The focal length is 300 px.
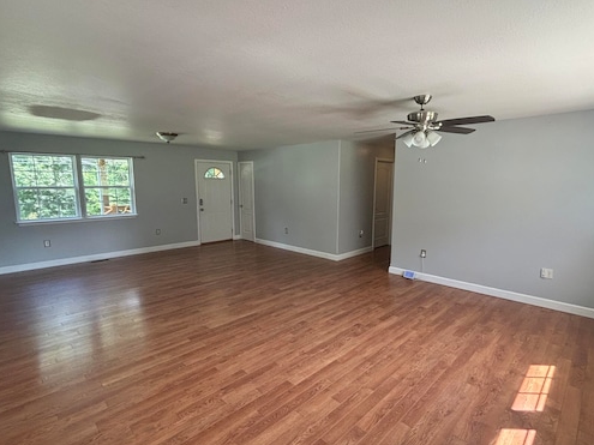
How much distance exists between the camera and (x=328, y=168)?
5937 mm

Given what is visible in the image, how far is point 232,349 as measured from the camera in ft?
9.34

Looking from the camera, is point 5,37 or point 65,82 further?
point 65,82

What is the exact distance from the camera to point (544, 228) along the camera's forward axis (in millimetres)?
3523

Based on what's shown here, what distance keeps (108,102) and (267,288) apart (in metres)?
2.95

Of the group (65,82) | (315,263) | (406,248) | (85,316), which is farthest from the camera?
(315,263)

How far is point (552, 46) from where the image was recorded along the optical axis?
5.70ft

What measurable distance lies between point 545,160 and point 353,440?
3.76 meters

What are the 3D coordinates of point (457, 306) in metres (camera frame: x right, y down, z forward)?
(2.04, 1.06, 3.68)

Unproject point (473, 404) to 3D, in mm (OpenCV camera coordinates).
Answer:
(1257, 1294, 2047)

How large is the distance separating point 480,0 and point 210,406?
2.81 m

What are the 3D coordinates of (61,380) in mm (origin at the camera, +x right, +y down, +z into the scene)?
(-1839, 1250, 2452)

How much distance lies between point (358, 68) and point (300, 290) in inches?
121

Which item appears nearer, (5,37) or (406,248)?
(5,37)

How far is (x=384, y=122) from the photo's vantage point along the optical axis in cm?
403

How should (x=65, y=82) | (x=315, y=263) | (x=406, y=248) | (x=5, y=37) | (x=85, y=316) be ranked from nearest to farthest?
(x=5, y=37)
(x=65, y=82)
(x=85, y=316)
(x=406, y=248)
(x=315, y=263)

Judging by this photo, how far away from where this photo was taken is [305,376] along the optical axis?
2419mm

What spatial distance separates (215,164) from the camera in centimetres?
766

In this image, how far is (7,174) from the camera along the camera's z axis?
5337 mm

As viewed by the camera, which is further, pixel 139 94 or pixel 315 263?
pixel 315 263

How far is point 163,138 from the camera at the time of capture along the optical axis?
4.81 meters

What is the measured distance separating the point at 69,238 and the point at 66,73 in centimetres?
459

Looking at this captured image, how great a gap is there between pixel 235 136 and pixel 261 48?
3629 mm
